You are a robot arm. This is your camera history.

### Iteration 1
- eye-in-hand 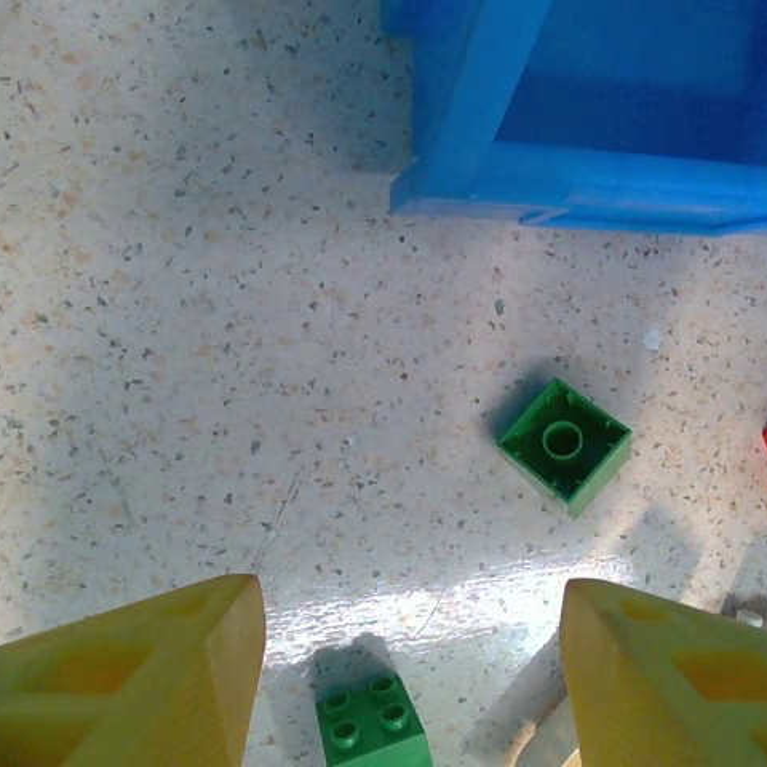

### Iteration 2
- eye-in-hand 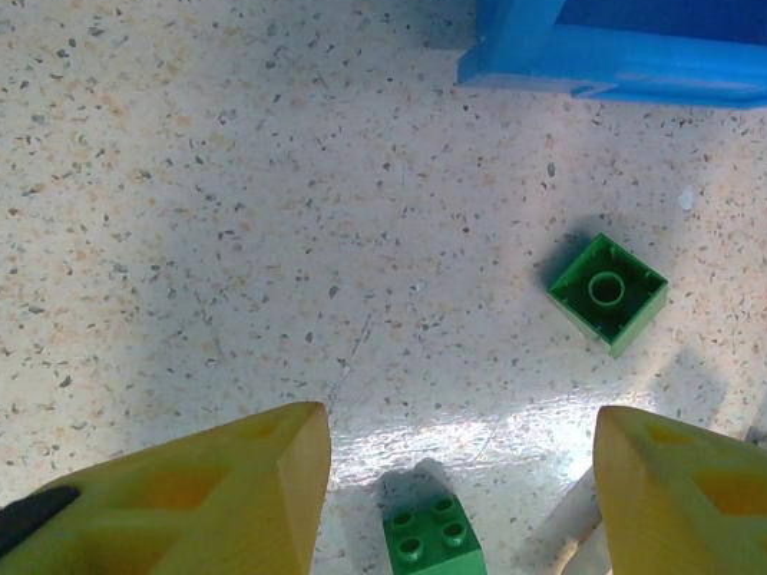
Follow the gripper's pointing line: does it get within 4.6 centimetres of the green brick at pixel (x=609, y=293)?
no
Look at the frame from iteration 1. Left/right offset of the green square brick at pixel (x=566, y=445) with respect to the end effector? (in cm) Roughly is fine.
right by 5 centimetres
